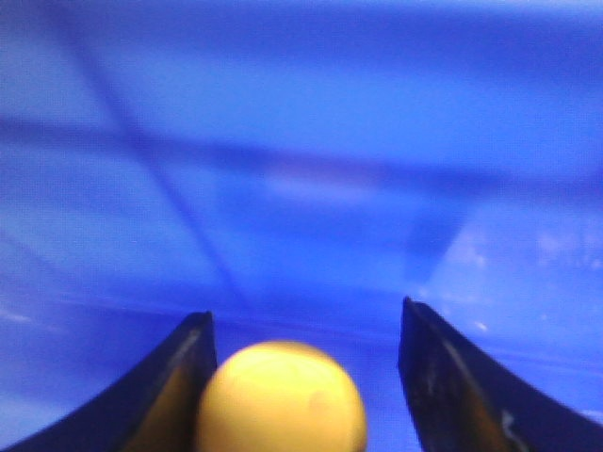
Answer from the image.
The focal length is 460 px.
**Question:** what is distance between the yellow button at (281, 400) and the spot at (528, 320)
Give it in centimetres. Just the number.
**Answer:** 7

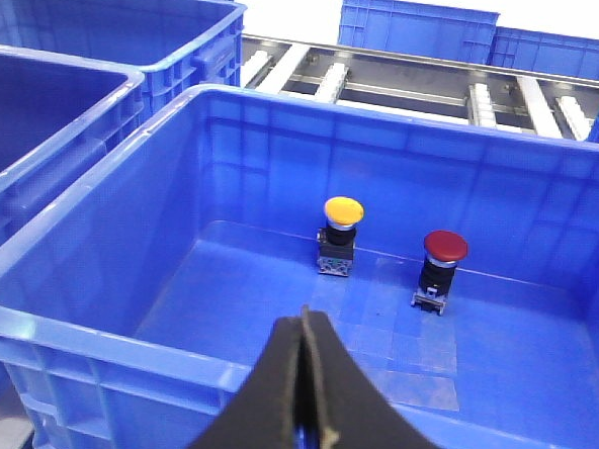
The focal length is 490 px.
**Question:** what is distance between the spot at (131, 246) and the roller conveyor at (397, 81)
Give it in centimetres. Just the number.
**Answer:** 76

